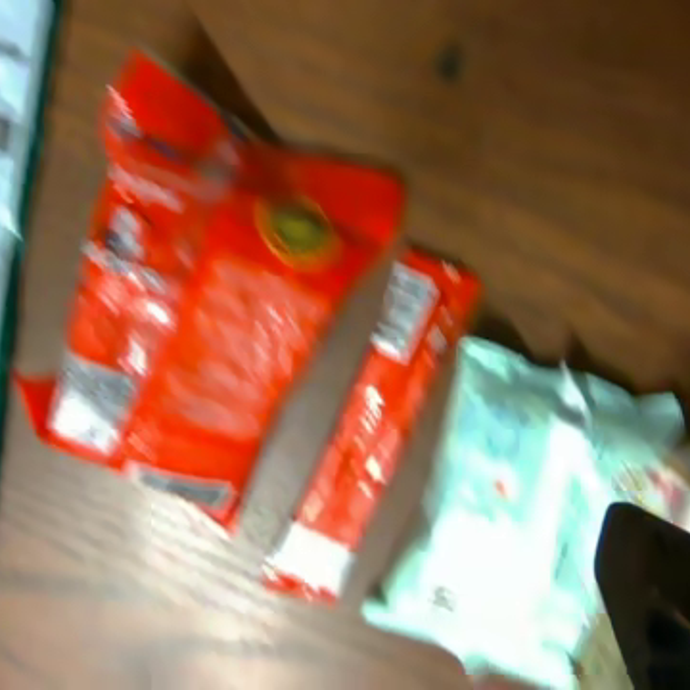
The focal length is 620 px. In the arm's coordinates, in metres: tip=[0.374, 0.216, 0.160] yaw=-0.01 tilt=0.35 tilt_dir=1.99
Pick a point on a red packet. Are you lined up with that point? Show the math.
Red packet: pixel (219, 326)
Going straight down, the gripper lands at: (330, 381)
Offset right in the image ≈ -0.037 m
Offset up in the image ≈ 0.026 m
Image right, in the arm's axes = (cos(yaw), sin(yaw)) = (cos(-0.01), sin(-0.01)) = (1.000, -0.010)
Image up, in the arm's axes = (-sin(yaw), cos(yaw)) = (0.010, 1.000)
Move = offset right · image right + offset up · image up = -0.037 · (1.000, -0.010) + 0.026 · (0.010, 1.000) = (-0.037, 0.026) m
New position = tip + move = (0.374, 0.216) + (-0.037, 0.026) = (0.337, 0.242) m
Distance to move = √((-0.037)² + 0.026²) = 0.045 m
Lined up (within 0.02 m)? 0.045 ≥ 0.02, so no
